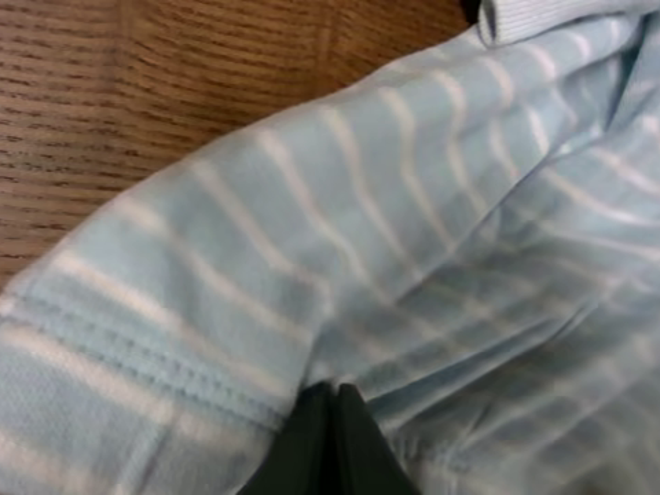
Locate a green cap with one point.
Not in this picture
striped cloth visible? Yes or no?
Yes
